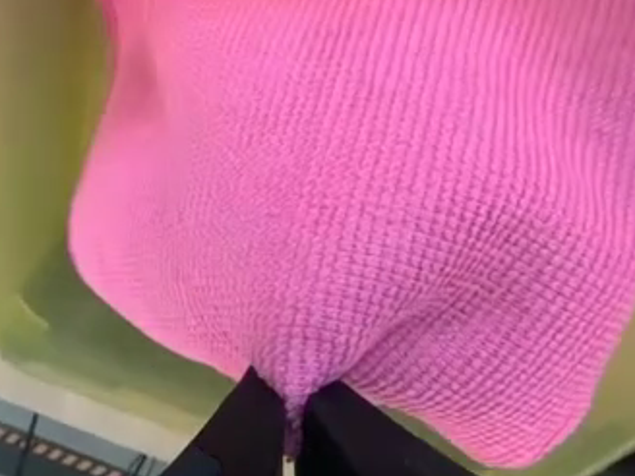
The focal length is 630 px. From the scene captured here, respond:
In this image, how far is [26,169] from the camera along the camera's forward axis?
18.0cm

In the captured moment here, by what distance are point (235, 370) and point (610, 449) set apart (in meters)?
0.115

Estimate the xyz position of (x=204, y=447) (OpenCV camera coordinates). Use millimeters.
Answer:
(-13, 24, 70)

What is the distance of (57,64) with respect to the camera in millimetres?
175

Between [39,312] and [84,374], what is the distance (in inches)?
1.11

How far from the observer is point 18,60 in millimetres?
155

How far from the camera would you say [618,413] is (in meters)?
0.175

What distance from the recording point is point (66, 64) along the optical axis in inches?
7.09

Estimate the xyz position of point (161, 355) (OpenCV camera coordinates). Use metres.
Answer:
(-0.060, 0.045, 0.232)

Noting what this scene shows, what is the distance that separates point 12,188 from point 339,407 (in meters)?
0.136

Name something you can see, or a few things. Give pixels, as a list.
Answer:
- bright pink towel (432, 182)

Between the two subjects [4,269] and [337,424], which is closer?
[337,424]

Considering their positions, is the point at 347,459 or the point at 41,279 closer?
the point at 347,459

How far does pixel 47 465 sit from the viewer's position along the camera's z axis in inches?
95.18

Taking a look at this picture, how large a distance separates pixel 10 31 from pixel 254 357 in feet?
0.342

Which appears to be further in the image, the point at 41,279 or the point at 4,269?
the point at 41,279

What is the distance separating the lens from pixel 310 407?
8.6cm

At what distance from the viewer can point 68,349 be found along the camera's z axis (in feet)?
0.720
